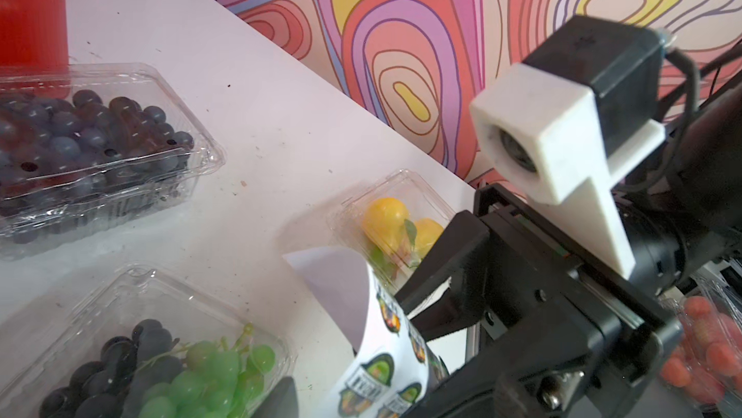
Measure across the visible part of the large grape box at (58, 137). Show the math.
True size ≈ 12.9 cm
Edge pixels: (52, 73), (70, 240)
Size in the image = √((70 − 52)² + (240 − 73)²) = 168 px
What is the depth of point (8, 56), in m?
0.283
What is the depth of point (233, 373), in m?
0.224
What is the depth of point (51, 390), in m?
0.213
